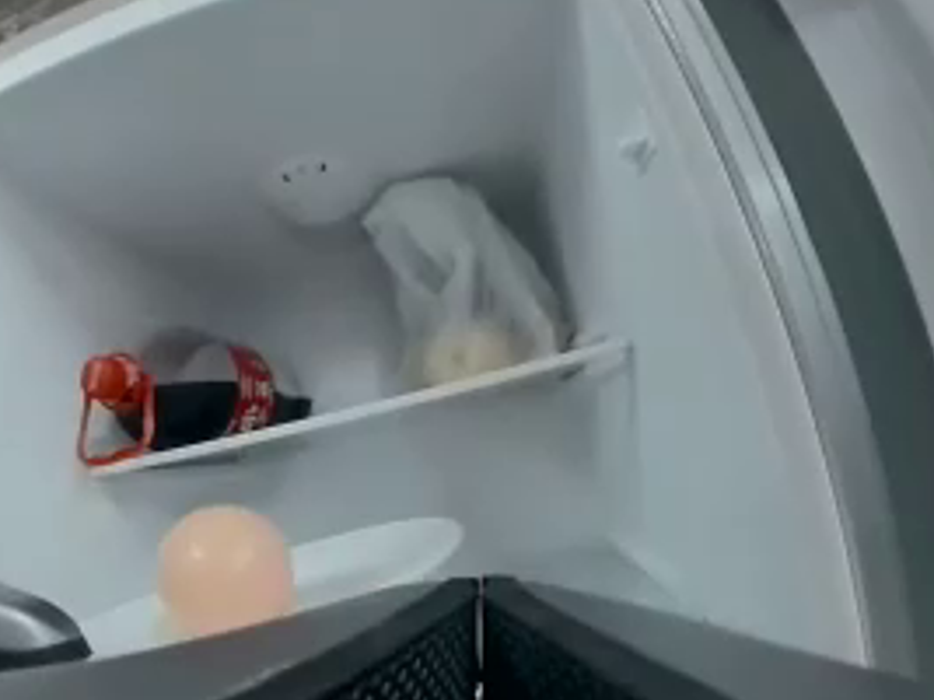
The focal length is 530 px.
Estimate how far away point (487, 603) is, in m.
0.098
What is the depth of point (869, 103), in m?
0.126
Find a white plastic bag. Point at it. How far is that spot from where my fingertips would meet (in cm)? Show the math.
Where the fingertips would meet: pixel (450, 580), depth ≈ 10.7 cm
White plastic bag: pixel (473, 299), depth ≈ 46.6 cm
Forward = object depth − fingertip depth = 46.6 − 10.7 = 35.9 cm
Right of the fingertips ≈ -0.1 cm
Down from the fingertips ≈ -8.1 cm
Distance = √(forward² + right² + down²) = √(35.9² + (-0.1)² + (-8.1)²) = 36.8 cm
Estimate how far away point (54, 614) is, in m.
0.111
